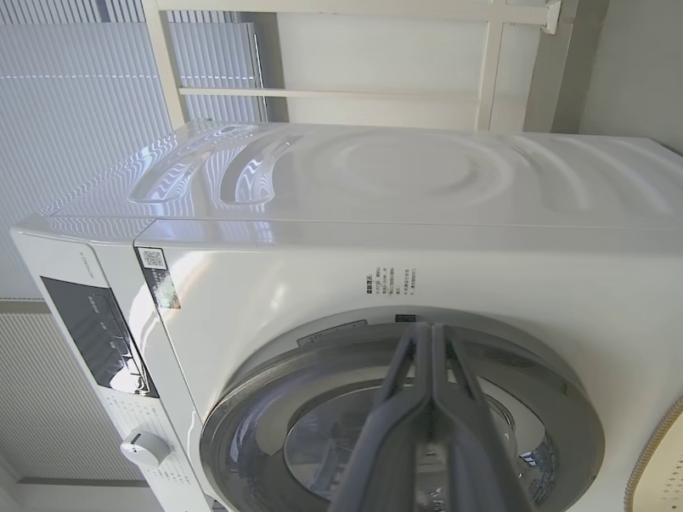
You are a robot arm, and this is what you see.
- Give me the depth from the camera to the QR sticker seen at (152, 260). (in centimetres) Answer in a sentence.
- The QR sticker seen at (152, 260) appears at a camera distance of 40 centimetres.
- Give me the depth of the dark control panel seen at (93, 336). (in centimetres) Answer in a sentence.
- The dark control panel seen at (93, 336) appears at a camera distance of 47 centimetres.
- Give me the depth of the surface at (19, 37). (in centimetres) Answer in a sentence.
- The surface at (19, 37) appears at a camera distance of 112 centimetres.
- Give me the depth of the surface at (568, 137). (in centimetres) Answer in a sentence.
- The surface at (568, 137) appears at a camera distance of 60 centimetres.
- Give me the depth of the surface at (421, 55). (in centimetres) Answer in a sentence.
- The surface at (421, 55) appears at a camera distance of 100 centimetres.
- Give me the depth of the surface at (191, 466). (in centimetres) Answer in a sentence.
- The surface at (191, 466) appears at a camera distance of 55 centimetres.
